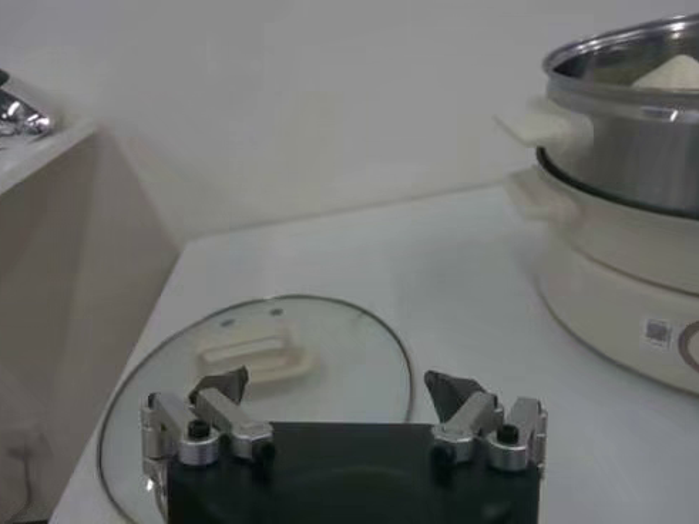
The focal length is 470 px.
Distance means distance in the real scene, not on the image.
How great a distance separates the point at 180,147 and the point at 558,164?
50.8 centimetres

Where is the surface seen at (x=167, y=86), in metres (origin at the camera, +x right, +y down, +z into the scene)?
(-0.246, -0.237, 0.617)

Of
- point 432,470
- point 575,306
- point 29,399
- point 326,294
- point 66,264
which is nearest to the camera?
point 432,470

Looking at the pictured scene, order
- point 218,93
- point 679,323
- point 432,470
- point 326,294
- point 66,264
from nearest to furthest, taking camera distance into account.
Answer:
point 432,470 < point 679,323 < point 326,294 < point 218,93 < point 66,264

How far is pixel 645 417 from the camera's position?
1.136 ft

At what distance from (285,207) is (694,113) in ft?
1.758

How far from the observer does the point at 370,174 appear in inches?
27.46

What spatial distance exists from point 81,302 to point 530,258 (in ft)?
2.332

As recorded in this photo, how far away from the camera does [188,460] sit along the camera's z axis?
0.142 meters

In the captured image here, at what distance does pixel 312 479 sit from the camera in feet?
0.453

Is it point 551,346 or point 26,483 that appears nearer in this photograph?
point 551,346

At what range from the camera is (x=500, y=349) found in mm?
426

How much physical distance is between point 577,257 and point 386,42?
1.259 ft

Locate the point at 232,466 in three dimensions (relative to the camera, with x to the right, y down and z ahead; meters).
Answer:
(-0.036, 0.063, 0.142)

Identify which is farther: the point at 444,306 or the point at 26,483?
the point at 26,483

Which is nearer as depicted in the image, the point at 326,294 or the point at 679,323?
the point at 679,323

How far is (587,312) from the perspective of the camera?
1.282 feet

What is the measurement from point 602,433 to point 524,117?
23.5cm

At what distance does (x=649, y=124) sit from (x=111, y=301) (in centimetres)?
78.4

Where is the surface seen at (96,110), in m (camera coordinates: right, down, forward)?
(-0.352, -0.210, 0.627)

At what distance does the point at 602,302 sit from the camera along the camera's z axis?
370 mm

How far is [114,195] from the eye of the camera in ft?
2.264

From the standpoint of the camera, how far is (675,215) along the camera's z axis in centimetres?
28.9
